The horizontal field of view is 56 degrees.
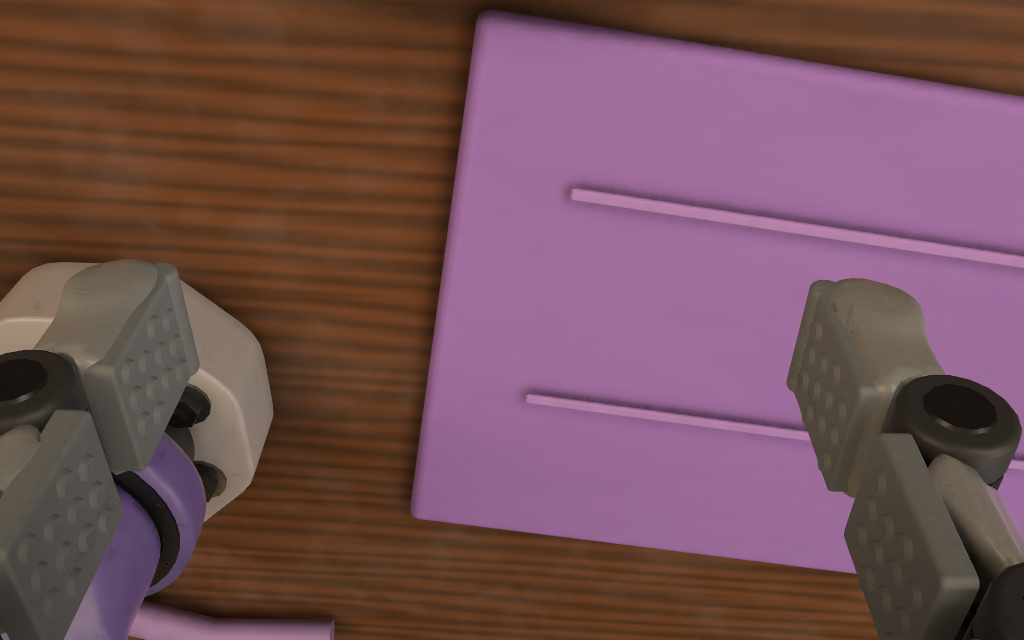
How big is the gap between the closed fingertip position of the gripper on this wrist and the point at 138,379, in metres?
0.045

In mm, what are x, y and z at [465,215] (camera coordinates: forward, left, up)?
(426, 21, 46)

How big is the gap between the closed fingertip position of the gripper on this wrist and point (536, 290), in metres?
0.320

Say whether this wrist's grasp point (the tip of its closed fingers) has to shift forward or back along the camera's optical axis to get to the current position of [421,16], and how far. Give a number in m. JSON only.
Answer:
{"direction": "forward", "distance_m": 0.254}

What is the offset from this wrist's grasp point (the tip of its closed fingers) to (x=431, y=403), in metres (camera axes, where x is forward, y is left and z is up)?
(0.366, 0.039, -0.043)

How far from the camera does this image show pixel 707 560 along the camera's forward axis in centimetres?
58.4

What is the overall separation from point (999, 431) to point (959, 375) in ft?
1.347

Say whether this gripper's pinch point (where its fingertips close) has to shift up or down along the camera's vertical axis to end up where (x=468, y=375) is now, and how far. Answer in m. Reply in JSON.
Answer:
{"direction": "down", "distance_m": 0.028}

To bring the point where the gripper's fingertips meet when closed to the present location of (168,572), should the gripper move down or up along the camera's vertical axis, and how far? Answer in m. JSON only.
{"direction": "down", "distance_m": 0.116}

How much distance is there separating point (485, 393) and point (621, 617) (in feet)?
0.720

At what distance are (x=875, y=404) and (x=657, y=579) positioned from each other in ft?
1.686

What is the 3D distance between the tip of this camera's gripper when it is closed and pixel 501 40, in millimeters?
270

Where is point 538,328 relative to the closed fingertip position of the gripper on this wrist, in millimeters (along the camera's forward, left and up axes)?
(334, -15, -4)

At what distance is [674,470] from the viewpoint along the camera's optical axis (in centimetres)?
52.1

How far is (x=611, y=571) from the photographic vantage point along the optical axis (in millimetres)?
593

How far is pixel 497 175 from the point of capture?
414 millimetres

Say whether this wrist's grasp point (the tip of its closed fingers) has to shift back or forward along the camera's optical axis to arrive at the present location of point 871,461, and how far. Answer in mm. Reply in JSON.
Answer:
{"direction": "back", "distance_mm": 27}

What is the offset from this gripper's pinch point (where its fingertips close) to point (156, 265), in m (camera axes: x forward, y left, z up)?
(-0.006, 0.043, 0.007)

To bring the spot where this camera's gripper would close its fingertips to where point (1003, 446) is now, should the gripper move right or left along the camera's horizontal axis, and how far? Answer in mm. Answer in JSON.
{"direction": "right", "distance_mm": 53}

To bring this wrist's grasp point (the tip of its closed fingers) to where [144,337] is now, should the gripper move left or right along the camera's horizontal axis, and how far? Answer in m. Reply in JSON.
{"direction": "left", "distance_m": 0.042}
